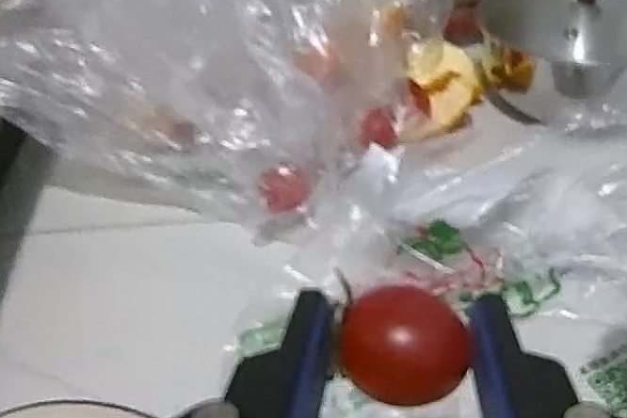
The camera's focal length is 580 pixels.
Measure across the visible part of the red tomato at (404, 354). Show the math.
Real size ≈ 2.6 cm
Edges: (404, 283), (404, 407)
Size in pixels = 407 - 283 = 124 px
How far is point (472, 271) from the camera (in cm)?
26.9
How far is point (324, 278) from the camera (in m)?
0.256
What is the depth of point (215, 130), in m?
0.317
